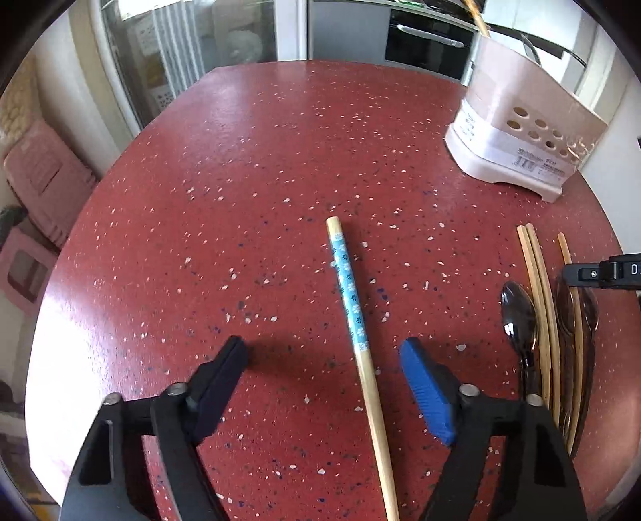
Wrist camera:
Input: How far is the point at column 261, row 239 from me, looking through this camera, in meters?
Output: 0.149 m.
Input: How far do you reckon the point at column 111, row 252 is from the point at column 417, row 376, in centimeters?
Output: 22.6 cm.
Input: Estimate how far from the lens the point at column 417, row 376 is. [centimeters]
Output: 9.1 cm.
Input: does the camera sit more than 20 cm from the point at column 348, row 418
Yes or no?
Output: No.
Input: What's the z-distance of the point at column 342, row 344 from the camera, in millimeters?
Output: 121 mm.
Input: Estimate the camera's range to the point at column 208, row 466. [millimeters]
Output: 88 mm.
